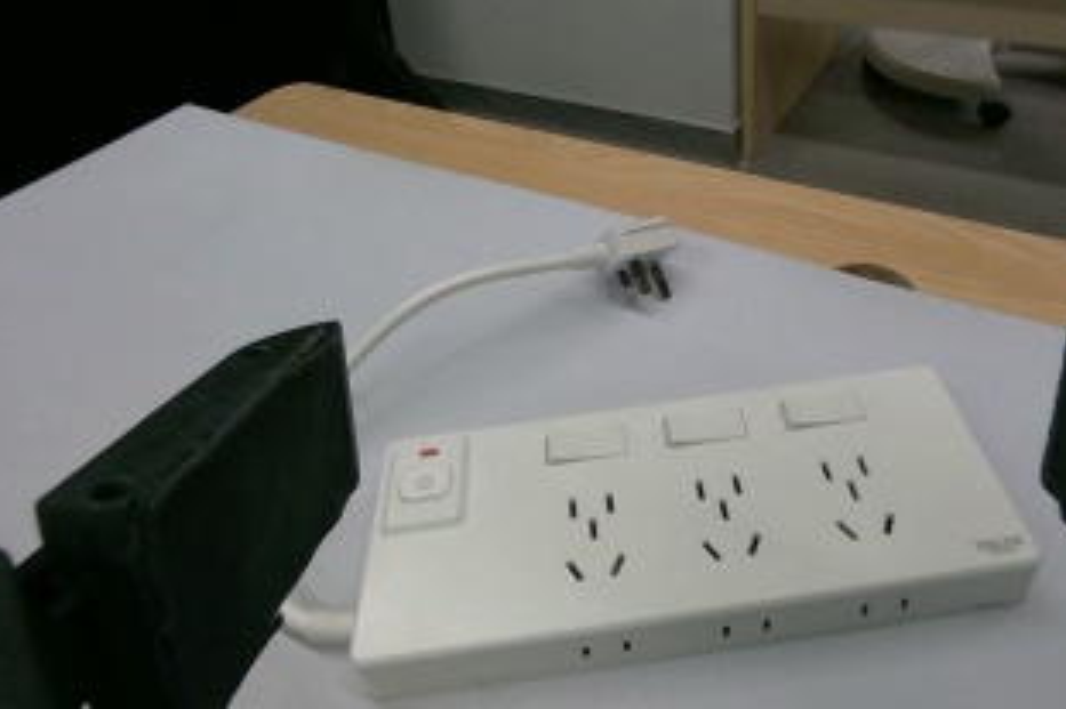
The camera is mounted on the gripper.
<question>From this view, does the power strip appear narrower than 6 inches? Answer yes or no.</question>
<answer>yes</answer>
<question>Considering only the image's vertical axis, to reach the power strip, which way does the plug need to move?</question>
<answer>down</answer>
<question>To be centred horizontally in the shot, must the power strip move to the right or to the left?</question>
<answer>left</answer>
